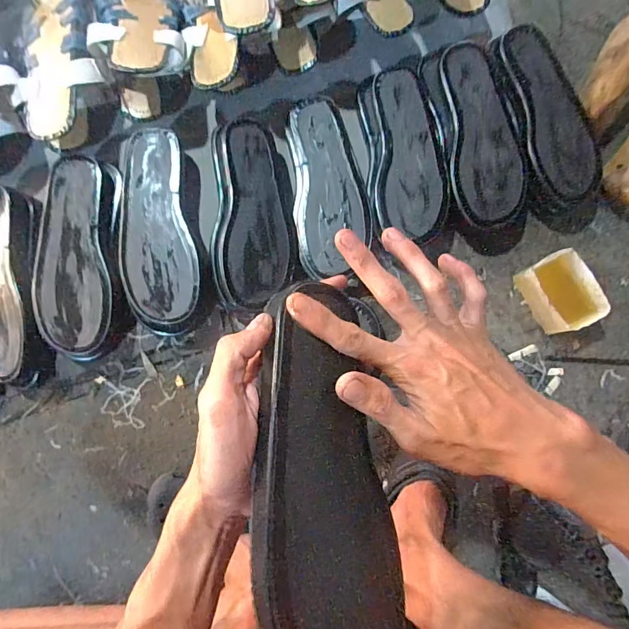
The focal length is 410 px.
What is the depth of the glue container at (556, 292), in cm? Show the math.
Endpoints: (543, 258), (583, 328)
Physical span ≈ 10.8 cm
Span in the image = √((583 - 543)² + (328 - 258)²) = 81 px
Depth = focal length · physical span / span in the image = 410 · 10.8 / 81 = 54.7 cm
